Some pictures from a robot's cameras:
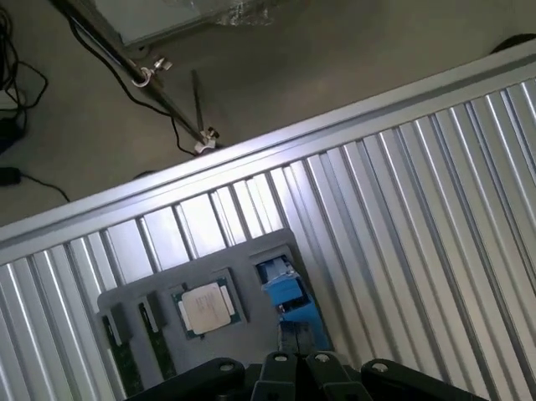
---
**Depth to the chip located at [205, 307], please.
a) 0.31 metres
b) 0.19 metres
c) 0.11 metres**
a)

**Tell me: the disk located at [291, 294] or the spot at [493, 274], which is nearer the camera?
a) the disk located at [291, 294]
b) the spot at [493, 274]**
a)

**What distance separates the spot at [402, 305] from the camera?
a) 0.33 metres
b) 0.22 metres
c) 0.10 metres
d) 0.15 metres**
a)

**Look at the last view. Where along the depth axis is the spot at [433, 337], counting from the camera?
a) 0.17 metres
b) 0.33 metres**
b)

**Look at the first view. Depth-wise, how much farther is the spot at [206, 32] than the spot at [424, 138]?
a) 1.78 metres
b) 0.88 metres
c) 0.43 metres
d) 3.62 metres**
b)

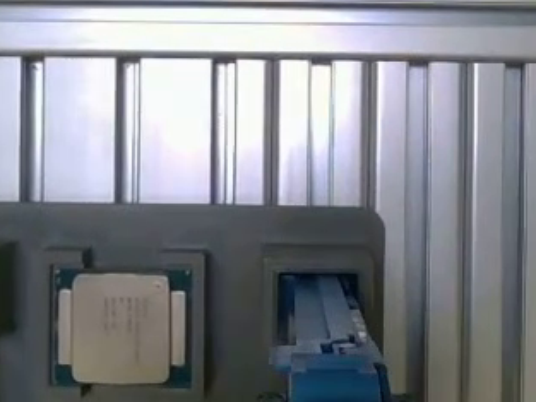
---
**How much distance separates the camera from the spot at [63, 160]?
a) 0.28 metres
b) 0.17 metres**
a)

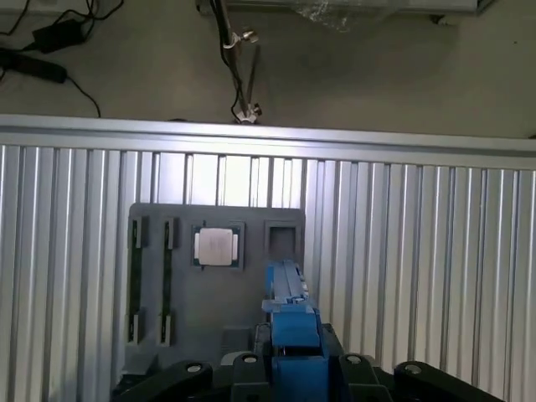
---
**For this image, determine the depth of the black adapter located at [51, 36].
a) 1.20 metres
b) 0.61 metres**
a)

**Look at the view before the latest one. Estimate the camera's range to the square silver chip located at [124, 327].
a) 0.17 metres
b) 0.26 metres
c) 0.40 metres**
b)

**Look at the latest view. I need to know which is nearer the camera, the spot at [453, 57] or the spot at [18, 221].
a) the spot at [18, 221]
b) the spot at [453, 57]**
a)

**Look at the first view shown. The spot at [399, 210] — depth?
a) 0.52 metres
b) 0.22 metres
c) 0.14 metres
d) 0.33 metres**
d)

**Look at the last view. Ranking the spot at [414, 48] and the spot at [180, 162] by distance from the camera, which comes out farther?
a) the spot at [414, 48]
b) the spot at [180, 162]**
a)

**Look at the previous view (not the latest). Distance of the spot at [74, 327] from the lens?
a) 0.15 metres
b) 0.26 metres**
b)

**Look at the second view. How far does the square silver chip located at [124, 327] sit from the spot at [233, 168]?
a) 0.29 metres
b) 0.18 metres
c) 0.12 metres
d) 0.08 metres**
d)

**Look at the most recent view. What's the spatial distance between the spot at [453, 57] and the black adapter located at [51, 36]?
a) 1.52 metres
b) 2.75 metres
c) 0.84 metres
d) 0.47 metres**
a)

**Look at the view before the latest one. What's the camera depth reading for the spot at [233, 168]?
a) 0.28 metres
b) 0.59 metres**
a)

